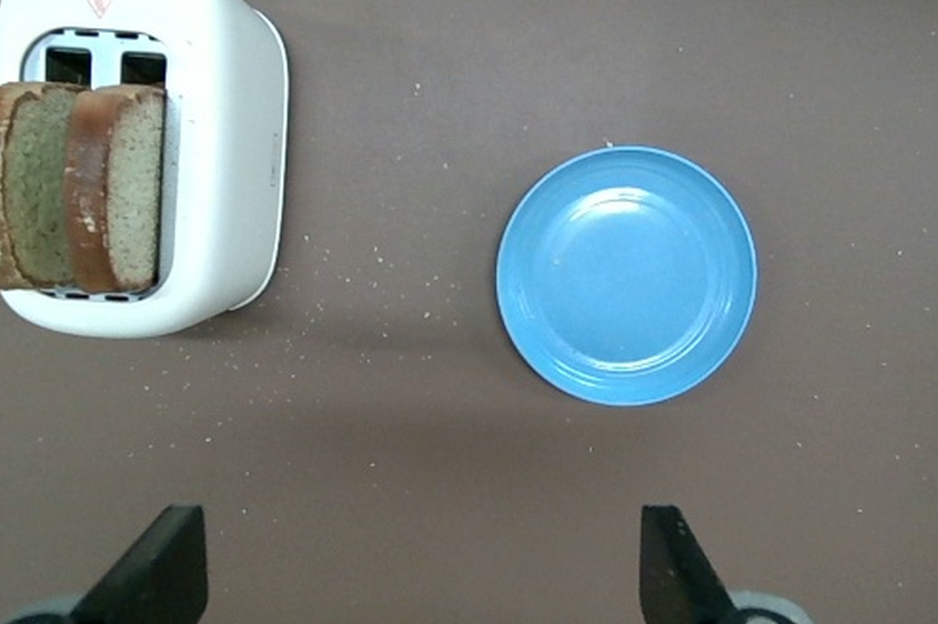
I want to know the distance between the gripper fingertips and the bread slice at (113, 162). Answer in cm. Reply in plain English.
Distance from the fingertips to the bread slice at (113, 162): 25.6 cm.

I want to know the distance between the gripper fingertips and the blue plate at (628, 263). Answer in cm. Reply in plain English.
Distance from the fingertips to the blue plate at (628, 263): 43.4 cm.

